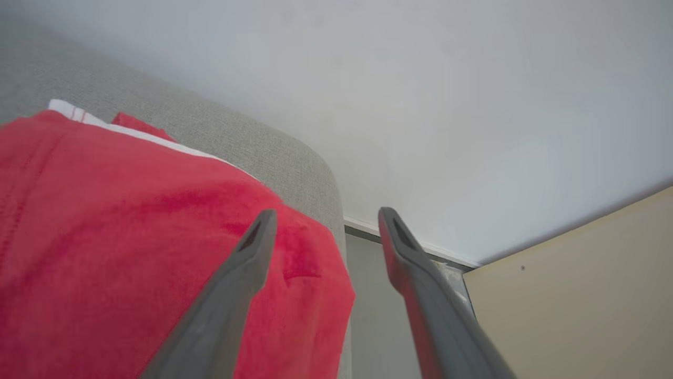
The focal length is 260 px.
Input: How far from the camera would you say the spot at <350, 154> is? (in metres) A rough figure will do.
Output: 0.51 m.
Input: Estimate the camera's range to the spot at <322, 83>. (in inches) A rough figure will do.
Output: 16 in.
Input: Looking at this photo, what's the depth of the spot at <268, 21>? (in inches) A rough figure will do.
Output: 14 in.
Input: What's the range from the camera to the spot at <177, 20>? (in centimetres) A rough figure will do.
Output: 34 cm.
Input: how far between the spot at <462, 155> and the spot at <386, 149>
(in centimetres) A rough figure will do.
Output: 15 cm.
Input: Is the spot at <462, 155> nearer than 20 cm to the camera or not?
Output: No.
